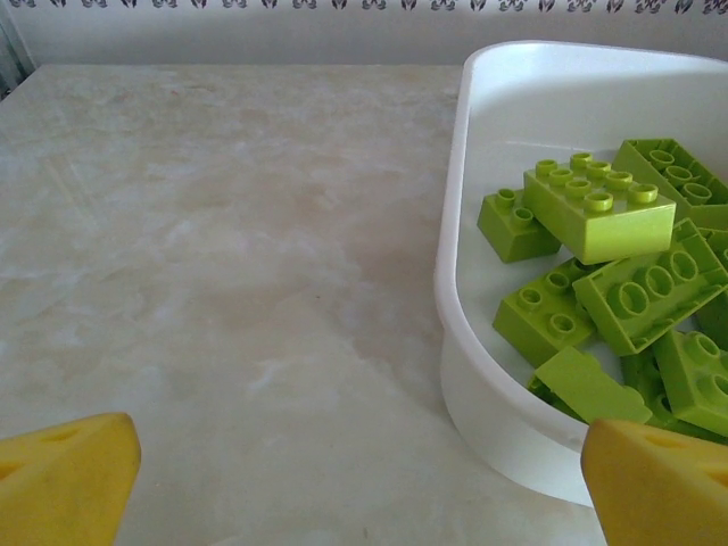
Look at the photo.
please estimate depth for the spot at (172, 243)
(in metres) 0.235 metres
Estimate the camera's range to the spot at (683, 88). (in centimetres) 24.7 centimetres
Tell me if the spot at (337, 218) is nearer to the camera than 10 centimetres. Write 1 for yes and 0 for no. 0
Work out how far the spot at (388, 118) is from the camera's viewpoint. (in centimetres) 32.4 centimetres
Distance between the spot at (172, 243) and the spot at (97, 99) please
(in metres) 0.193 metres
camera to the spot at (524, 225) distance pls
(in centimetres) 20.7 centimetres
